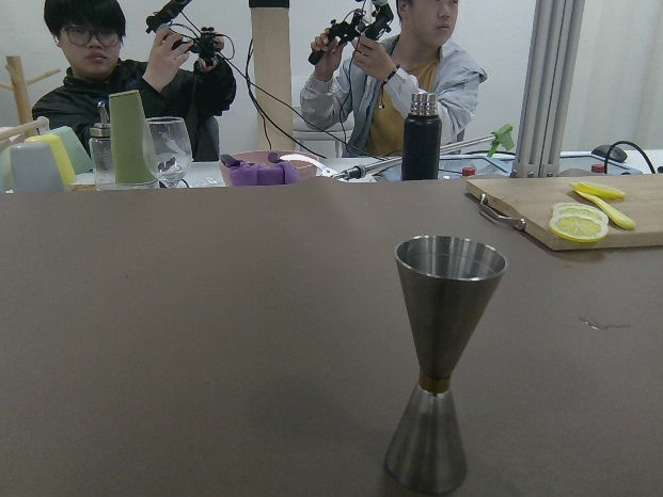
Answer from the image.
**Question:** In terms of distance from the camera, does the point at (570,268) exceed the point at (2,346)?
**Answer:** Yep

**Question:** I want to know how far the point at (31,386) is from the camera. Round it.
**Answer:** About 12 inches

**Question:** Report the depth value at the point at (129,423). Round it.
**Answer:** About 11 inches

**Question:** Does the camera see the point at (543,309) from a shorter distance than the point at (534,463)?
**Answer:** Nope

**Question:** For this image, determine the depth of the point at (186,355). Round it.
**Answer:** About 14 inches

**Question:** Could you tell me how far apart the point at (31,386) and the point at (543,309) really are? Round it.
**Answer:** About 15 inches

